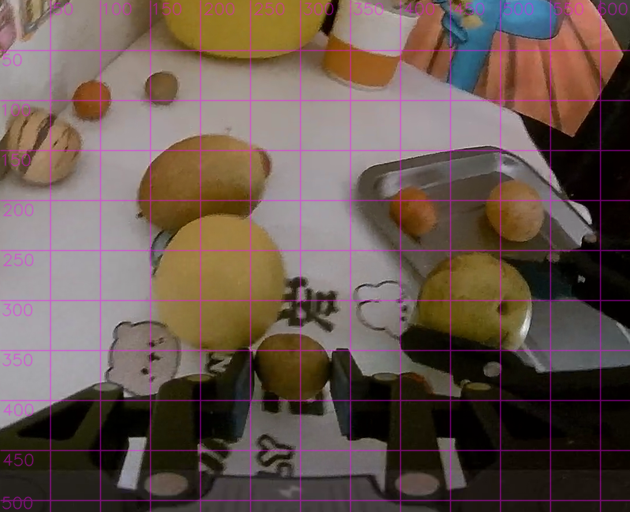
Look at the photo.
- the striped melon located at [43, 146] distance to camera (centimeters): 19.7
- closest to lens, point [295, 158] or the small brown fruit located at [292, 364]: small brown fruit located at [292, 364]
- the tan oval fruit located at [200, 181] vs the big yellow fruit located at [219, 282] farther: tan oval fruit
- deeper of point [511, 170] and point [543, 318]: point [511, 170]
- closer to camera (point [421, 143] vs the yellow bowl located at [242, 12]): yellow bowl located at [242, 12]
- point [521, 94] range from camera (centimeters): 77.7
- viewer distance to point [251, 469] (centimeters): 15.6
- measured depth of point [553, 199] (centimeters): 34.5
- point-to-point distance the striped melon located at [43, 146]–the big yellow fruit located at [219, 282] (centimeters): 14.1
